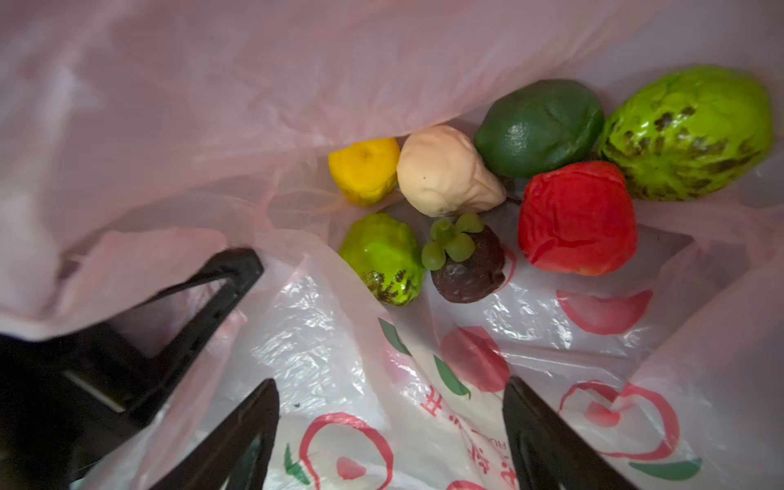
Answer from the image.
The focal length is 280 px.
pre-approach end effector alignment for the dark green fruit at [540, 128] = right by 10.2 centimetres, then up by 6.7 centimetres
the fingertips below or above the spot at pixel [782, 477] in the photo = above
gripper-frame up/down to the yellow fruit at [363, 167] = up by 3.4 centimetres
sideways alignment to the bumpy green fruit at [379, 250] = left by 0.3 centimetres
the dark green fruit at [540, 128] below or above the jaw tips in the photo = above
